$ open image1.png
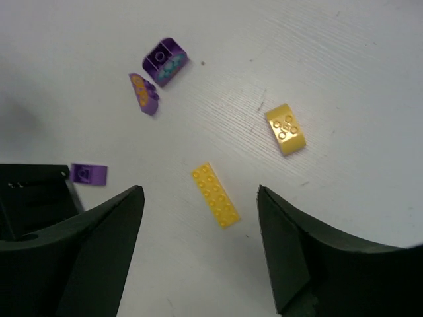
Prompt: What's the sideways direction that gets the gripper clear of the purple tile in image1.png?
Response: right

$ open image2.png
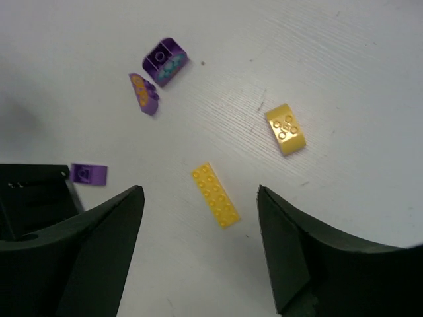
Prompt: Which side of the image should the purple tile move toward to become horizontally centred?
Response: right

